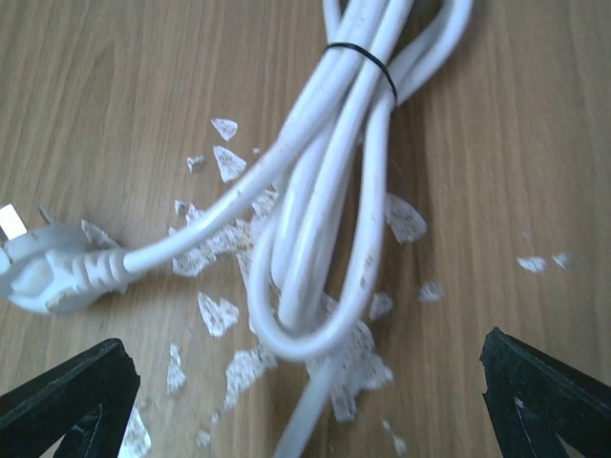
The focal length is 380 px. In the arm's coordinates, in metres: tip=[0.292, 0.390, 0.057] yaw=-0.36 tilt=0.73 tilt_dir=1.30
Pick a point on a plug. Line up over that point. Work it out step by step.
Plug: at (53, 272)
Spot straight below the gripper: (312, 355)
Offset right in the image ≈ -0.089 m
Offset up in the image ≈ 0.026 m
Image right, in the arm's axes = (cos(yaw), sin(yaw)) = (cos(-0.36), sin(-0.36)) = (0.936, -0.352)
Image up, in the arm's axes = (-sin(yaw), cos(yaw)) = (0.352, 0.936)
Move = offset right × image right + offset up × image up = -0.089 × (0.936, -0.352) + 0.026 × (0.352, 0.936) = (-0.074, 0.056) m
New position = tip + move = (0.292, 0.390) + (-0.074, 0.056) = (0.218, 0.446) m
Distance to move = √((-0.074)² + 0.056²) = 0.093 m
Lined up already (within 0.02 m)? 0.093 ≥ 0.02, so no
